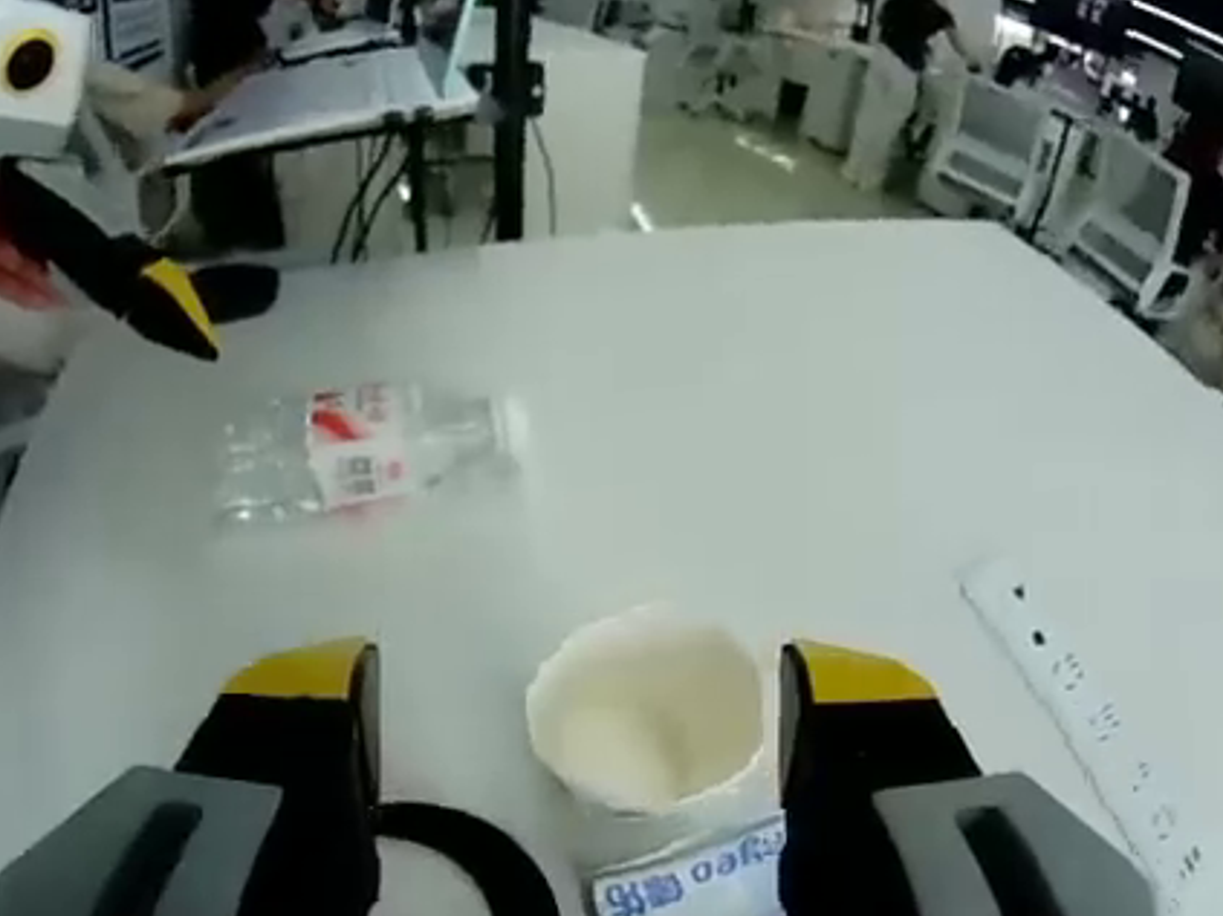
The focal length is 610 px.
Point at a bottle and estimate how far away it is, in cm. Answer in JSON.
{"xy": [342, 449], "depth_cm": 28.1}
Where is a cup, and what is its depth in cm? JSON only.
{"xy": [637, 755], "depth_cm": 21.3}
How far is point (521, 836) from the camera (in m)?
0.183
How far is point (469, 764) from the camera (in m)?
0.207
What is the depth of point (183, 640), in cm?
23.3
